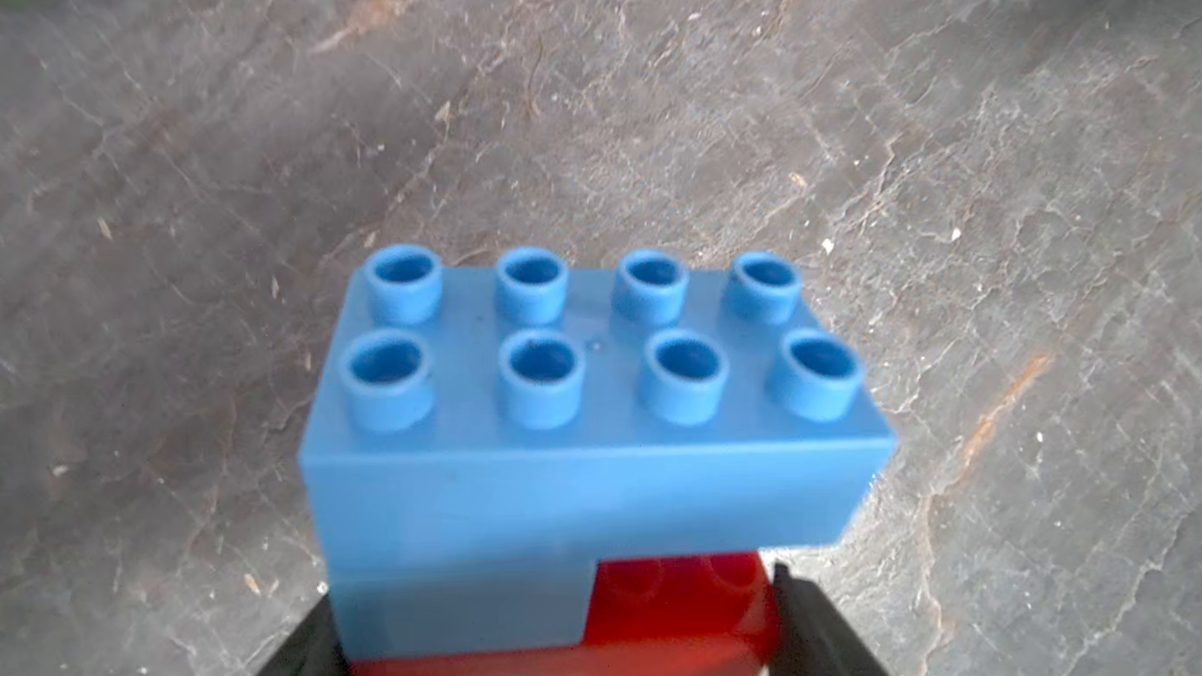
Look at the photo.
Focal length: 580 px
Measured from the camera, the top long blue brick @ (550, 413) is 6 centimeters away.
